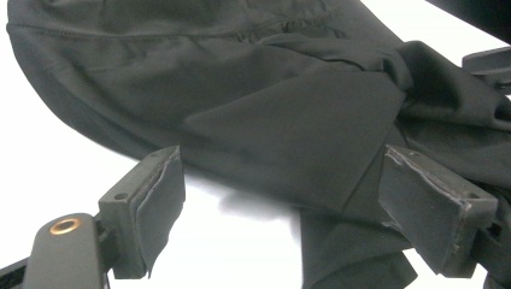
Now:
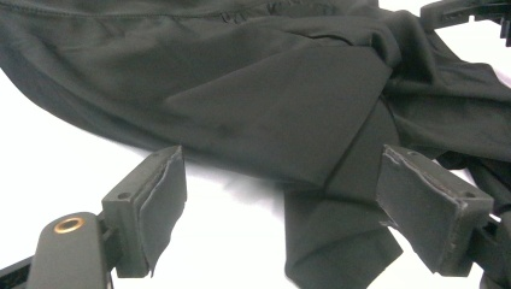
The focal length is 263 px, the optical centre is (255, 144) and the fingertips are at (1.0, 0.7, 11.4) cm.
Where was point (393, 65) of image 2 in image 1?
[406, 91]
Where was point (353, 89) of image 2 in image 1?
[367, 115]
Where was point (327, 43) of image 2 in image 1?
[340, 68]
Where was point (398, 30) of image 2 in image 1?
[409, 57]
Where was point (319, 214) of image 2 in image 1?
[336, 238]
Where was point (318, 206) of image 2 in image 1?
[335, 230]
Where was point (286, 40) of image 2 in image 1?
[301, 62]
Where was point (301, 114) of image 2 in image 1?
[318, 139]
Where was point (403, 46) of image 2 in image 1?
[415, 72]
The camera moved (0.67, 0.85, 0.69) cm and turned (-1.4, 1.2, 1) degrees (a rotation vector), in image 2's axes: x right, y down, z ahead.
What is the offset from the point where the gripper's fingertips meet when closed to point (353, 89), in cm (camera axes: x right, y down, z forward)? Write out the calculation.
Same point in image 1: (367, 115)
Lens distortion: small
Corrected for the turn = (367, 115) rotated by (1.4, -1.2, -1) degrees = (360, 107)
Shift in y = 107 - 89 = 18 px
Pixels from centre = 107 - 144 = -37 px
Depth = (focal length · move down - pixels from centre · move ahead) / shift = (263 · 0.85 - (-37) · 0.69) / 18 = (223.55 - (-25.53)) / 18 = 249.08 / 18 = 13.8 cm
Right of the camera = (x - centre x) · depth / focal length = (353 - 255) · 13.8 / 263 = 5.1 cm
Down from the camera = (y - centre y) · depth / focal length = (89 - 144) · 13.8 / 263 = -2.9 cm
Offset = (right, down, depth) - fingertips = (5.1, -2.9, 13.8) - (1.0, 0.7, 11.4) = (4.1, -3.6, 2.4) cm
Would the fingertips close on that exact spot? no
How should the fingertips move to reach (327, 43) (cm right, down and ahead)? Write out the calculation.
Same point in image 1: (340, 68)
Lens distortion: small
Corrected for the turn = (340, 68) rotated by (1.4, -1.2, -1) degrees = (333, 60)
Shift in y = 60 - 43 = 17 px
Pixels from centre = 60 - 144 = -84 px
Depth = (focal length · move down - pixels from centre · move ahead) / shift = (263 · 0.85 - (-84) · 0.69) / 17 = (223.55 - (-57.96)) / 17 = 281.51 / 17 = 16.6 cm
Right of the camera = (x - centre x) · depth / focal length = (327 - 255) · 16.6 / 263 = 4.5 cm
Down from the camera = (y - centre y) · depth / focal length = (43 - 144) · 16.6 / 263 = -6.4 cm
Offset = (right, down, depth) - fingertips = (4.5, -6.4, 16.6) - (1.0, 0.7, 11.4) = (3.5, -7.1, 5.2) cm
Would the fingertips close on that exact spot? no
